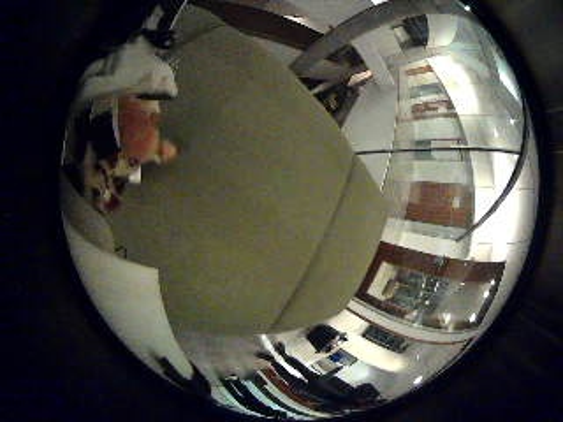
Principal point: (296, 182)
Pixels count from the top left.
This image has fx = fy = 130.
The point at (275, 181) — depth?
0.270 m
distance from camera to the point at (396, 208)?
1.796 m
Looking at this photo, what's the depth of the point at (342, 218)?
0.419 m
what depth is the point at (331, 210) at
0.383 m
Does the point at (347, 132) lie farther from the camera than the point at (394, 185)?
yes
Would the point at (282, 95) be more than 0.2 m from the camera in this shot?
yes
